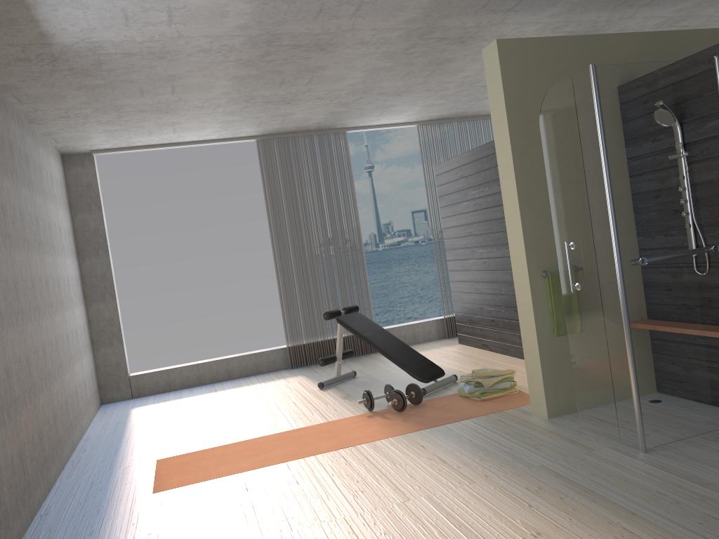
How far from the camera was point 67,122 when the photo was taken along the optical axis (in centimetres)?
548

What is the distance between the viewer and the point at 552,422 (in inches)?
159

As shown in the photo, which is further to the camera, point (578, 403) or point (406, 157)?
point (406, 157)

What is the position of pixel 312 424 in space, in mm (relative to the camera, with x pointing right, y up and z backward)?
(-363, -1202, -4836)

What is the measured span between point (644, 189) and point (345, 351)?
361cm

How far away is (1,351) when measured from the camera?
11.6 feet

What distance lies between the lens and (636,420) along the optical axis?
3323 millimetres

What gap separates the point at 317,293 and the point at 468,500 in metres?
4.62

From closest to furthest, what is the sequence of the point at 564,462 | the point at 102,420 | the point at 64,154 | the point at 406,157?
the point at 564,462 → the point at 102,420 → the point at 64,154 → the point at 406,157

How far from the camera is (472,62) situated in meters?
5.45

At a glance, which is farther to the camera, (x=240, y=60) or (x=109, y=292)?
(x=109, y=292)

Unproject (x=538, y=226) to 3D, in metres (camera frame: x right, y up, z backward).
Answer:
(1.18, 0.29, -4.11)

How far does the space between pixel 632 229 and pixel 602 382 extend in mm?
897

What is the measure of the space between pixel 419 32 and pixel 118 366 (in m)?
4.82

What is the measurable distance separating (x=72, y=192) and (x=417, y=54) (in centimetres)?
411

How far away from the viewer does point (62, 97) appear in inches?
188

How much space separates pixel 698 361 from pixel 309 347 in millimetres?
4750

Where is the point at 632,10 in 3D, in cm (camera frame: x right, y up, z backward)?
(205, 194, -467)

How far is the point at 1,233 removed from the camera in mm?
3895

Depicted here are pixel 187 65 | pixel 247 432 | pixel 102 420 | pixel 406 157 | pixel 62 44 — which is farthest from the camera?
pixel 406 157

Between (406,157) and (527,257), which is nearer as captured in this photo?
(527,257)

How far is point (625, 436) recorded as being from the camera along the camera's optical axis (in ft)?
11.3

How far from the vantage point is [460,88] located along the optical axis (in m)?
6.33
